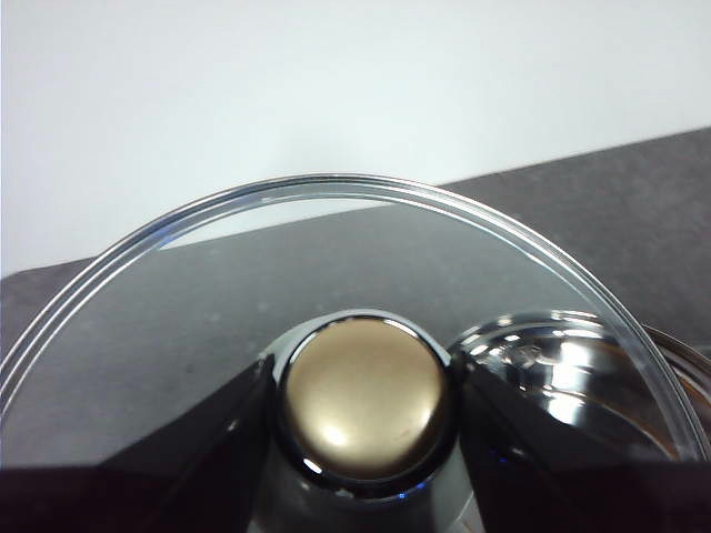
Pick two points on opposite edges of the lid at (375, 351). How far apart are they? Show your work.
Real size ~ 20.1 cm
Endpoints: (9, 354), (656, 350)
Apparent size = sqrt((656 - 9)**2 + (354 - 350)**2) = 647 px
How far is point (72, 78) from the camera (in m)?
0.682
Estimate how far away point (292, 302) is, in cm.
70.1
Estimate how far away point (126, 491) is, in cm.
6.1
